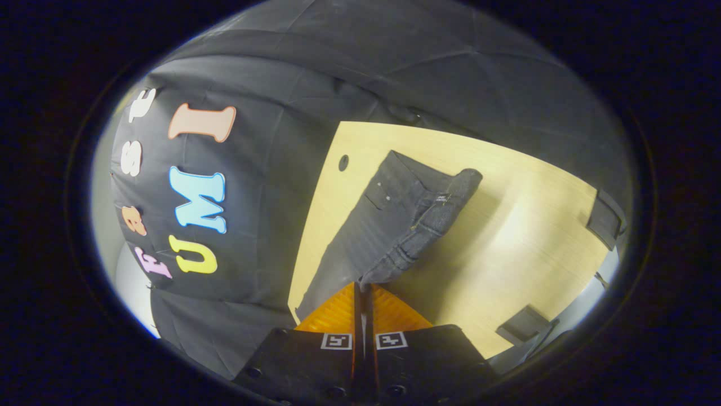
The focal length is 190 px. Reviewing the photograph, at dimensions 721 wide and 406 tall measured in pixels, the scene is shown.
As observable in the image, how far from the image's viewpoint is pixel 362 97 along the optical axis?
640mm

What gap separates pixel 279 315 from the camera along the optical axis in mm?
1073

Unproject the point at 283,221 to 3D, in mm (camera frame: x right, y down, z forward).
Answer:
(-352, 70, 772)

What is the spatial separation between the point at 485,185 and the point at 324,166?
1.932ft

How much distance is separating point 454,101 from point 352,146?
38.7cm

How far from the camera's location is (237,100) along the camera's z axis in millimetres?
448

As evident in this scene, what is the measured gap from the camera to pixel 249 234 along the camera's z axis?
28.77 inches

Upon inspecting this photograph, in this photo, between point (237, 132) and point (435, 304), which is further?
point (237, 132)

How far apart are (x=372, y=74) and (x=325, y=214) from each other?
1.880 feet

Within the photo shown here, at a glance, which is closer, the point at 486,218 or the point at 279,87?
the point at 486,218

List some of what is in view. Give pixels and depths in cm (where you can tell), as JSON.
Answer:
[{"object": "jeans", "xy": [383, 225], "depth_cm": 34.3}, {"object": "tabletop", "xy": [507, 237], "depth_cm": 17.9}, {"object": "waist", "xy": [444, 203]}]

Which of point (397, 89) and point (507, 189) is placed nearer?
point (507, 189)

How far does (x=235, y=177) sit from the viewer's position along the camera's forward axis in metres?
0.584

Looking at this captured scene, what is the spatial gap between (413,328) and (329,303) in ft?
0.197

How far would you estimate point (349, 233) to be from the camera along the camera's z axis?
1.418 feet

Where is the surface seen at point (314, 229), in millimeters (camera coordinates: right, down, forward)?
(-183, 98, 688)

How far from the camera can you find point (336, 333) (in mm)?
69

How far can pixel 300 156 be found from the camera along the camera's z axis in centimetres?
68.0
